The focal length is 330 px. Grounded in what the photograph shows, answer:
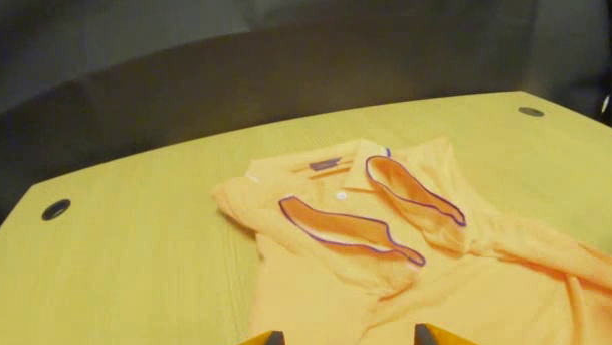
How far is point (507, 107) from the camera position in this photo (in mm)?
540

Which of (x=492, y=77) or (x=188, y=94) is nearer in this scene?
(x=188, y=94)

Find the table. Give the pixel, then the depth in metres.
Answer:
(124, 267), 0.270 metres

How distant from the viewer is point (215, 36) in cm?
48.4

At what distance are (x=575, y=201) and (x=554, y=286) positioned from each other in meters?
0.15

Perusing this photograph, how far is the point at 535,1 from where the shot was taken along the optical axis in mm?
511

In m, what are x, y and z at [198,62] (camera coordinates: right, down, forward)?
(-0.187, -0.212, 0.500)

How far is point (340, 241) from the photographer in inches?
9.81

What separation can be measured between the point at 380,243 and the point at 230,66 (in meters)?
0.43

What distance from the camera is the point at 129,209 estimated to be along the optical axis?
0.36 metres

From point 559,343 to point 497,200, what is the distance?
0.19m

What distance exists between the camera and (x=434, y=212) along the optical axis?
24.7cm

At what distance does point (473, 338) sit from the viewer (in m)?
0.16

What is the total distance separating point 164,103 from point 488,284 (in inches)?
21.91

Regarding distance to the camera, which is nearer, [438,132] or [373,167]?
[373,167]

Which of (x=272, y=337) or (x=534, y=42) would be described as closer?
(x=272, y=337)

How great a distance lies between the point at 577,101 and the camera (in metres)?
0.65

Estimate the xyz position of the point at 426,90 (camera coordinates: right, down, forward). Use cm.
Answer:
(23.7, -19.2, 59.5)
